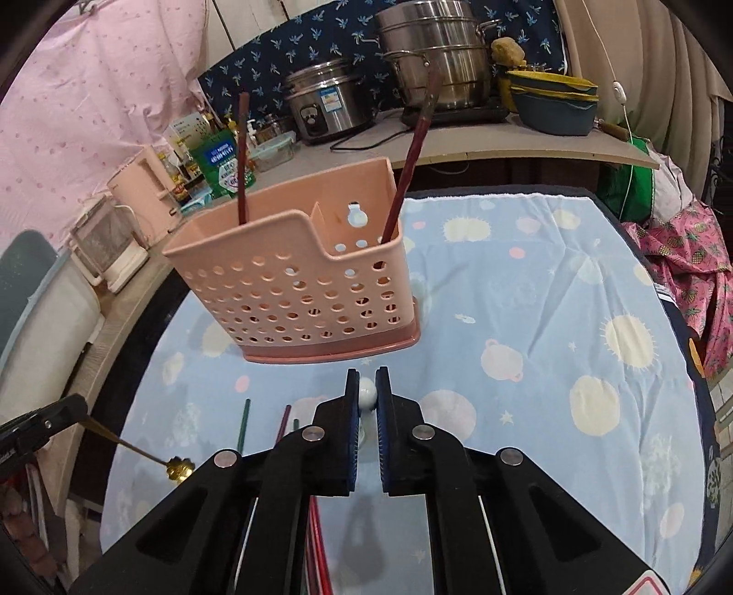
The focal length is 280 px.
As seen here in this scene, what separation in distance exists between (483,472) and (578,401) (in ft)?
0.517

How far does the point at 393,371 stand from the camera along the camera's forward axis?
0.756 ft

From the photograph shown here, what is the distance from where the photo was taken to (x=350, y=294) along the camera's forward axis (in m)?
0.203

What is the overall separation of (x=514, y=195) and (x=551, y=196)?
63 millimetres

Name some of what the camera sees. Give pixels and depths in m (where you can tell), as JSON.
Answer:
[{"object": "thin gold-coloured utensil", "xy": [137, 451]}, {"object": "white ceramic spoon", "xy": [368, 394], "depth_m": 0.111}]

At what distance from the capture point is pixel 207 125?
917 mm

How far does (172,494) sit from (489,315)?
0.252 meters

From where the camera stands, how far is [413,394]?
21.2cm

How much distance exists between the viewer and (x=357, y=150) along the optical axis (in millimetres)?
612

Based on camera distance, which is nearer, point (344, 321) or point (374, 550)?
point (374, 550)

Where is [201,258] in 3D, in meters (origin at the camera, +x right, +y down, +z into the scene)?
(-0.121, -0.036, 0.178)

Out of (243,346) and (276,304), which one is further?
(243,346)

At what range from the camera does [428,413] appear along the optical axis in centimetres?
19.7

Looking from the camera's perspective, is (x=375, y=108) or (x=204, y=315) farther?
(x=375, y=108)

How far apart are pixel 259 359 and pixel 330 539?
18.5 cm

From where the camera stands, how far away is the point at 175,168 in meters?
0.804

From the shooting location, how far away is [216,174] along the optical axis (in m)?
0.604

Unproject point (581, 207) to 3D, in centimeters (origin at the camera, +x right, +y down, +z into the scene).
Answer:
(31.2, -14.7, 31.1)
